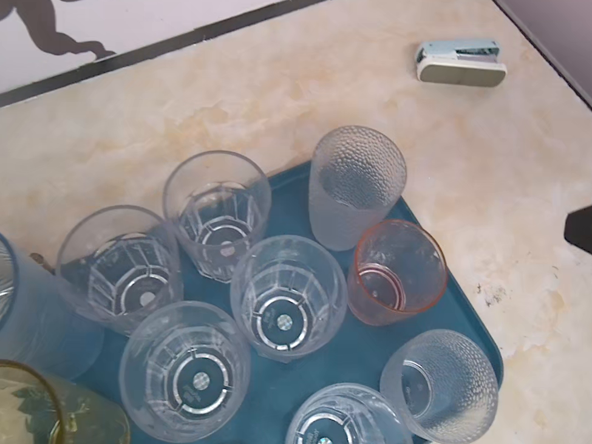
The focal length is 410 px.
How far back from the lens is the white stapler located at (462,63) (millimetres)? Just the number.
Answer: 480
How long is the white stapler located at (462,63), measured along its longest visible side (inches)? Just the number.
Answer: 4.1
